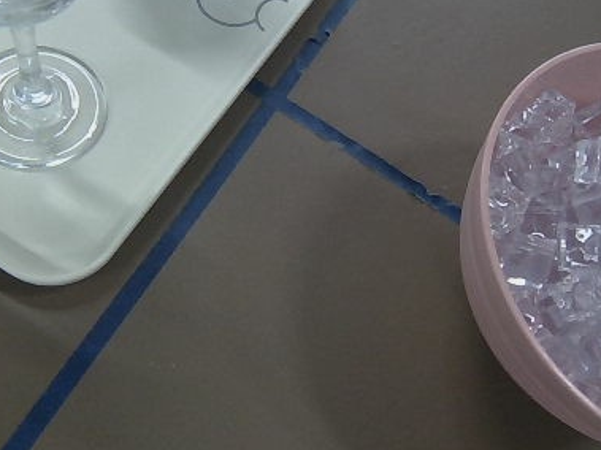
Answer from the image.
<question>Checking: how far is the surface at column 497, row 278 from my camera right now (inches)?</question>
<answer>11.7</answer>
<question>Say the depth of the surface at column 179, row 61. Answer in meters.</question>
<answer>0.407</answer>
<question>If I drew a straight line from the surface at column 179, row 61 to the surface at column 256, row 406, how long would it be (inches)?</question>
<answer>7.5</answer>
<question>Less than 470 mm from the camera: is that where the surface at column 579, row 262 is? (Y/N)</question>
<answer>Y</answer>
